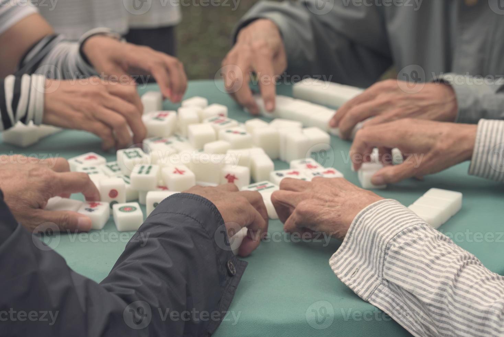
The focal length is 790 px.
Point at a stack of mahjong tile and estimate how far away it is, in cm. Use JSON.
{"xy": [197, 158], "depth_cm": 82.7}
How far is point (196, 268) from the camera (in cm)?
66.4
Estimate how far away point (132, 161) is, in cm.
84.6
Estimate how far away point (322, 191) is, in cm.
75.2
